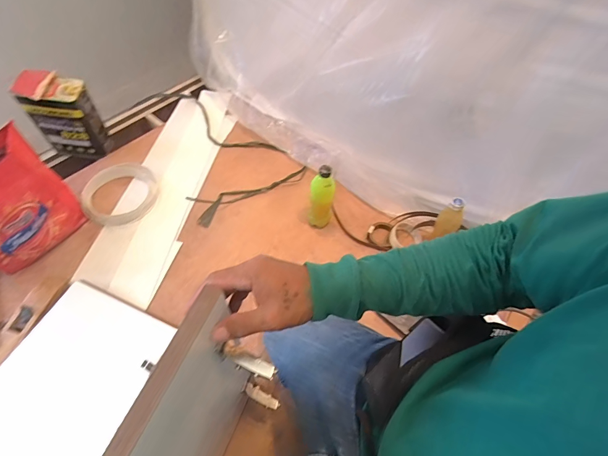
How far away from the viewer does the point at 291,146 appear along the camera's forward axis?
115.6cm

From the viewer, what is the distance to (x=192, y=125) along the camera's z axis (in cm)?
121.2

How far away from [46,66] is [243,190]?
3.340ft

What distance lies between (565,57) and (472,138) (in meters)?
0.216

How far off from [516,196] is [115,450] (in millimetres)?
964

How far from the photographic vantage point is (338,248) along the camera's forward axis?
3.213 feet

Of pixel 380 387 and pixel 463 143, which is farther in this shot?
pixel 463 143

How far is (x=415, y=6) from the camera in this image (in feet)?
2.349

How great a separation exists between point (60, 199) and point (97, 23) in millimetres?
789

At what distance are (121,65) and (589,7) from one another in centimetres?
146.9

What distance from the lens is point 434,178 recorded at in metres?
0.984

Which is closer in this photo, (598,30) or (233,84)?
(598,30)

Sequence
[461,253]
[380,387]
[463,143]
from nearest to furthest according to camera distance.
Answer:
[461,253] < [380,387] < [463,143]

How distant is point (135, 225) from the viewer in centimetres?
99.2

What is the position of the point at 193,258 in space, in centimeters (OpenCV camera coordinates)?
(-29.9, 8.2, 95.2)

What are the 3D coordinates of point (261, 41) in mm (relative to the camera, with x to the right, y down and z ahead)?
(-138, -601, 1138)

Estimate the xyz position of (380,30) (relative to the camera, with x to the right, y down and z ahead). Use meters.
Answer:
(0.189, -0.489, 0.875)

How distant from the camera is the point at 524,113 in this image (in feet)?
2.332

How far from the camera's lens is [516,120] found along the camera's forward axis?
2.399ft

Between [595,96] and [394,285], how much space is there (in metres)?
0.607

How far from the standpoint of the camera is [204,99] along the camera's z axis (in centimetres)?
127.4

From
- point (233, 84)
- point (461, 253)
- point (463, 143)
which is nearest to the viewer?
point (461, 253)

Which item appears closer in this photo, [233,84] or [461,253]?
[461,253]
